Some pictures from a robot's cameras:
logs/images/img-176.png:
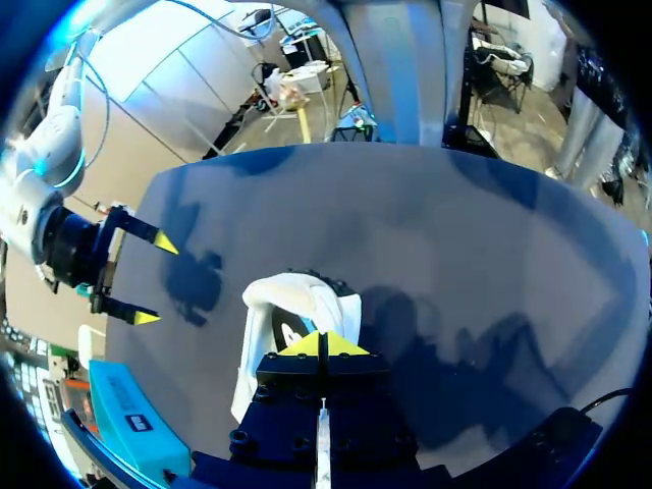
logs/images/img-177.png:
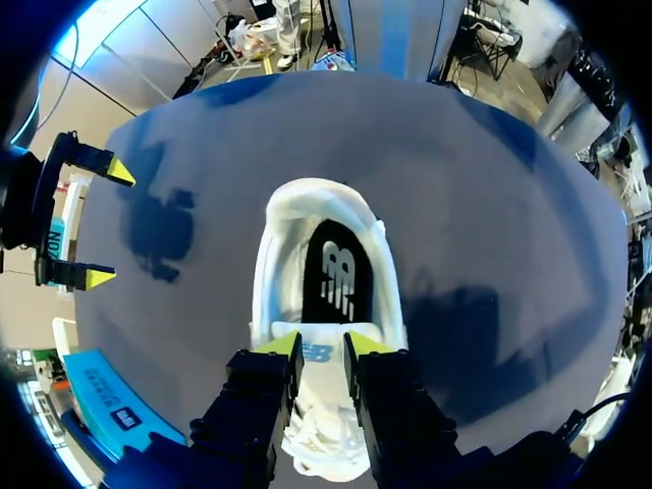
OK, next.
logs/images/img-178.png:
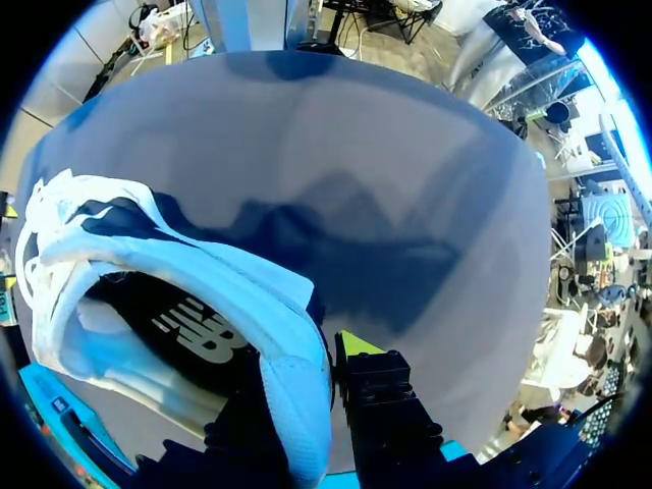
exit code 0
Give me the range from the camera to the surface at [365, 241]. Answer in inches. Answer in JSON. {"estimate_in": 8.4}
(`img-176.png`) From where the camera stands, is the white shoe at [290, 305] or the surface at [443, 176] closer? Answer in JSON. {"estimate": "white shoe at [290, 305]"}
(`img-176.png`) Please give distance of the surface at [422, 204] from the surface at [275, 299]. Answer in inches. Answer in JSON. {"estimate_in": 8.2}
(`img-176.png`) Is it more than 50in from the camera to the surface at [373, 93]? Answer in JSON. {"estimate": false}
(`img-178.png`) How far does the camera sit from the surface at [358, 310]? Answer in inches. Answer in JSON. {"estimate_in": 8.3}
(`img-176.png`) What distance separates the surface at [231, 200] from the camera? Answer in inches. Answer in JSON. {"estimate_in": 14.5}
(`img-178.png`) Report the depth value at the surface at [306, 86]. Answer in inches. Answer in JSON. {"estimate_in": 7.9}
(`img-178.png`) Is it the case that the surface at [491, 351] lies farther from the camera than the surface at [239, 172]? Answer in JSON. {"estimate": true}
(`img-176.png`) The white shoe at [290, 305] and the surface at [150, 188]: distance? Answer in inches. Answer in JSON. {"estimate_in": 32.9}
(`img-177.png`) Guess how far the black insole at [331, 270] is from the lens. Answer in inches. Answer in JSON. {"estimate_in": 6.4}
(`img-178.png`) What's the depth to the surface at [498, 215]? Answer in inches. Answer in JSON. {"estimate_in": 9.7}
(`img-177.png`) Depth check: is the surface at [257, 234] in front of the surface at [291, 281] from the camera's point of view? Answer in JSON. {"estimate": false}
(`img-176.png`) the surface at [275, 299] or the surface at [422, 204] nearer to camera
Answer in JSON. {"estimate": "surface at [275, 299]"}
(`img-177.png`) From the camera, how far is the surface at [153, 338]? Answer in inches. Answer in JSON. {"estimate_in": 9.3}
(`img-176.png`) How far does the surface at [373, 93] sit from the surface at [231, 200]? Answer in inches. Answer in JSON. {"estimate_in": 19.8}
